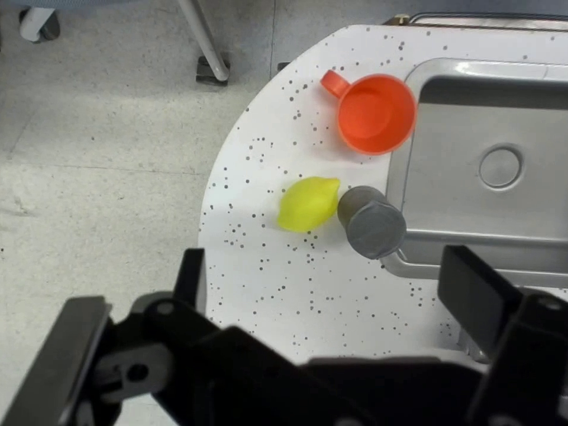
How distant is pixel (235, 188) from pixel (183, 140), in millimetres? 577 mm
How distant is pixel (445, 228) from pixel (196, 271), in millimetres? 370 mm
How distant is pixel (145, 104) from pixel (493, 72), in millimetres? 718 mm
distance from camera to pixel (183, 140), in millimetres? 913 mm
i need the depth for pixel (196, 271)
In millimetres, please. 133 mm
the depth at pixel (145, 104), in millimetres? 895 mm
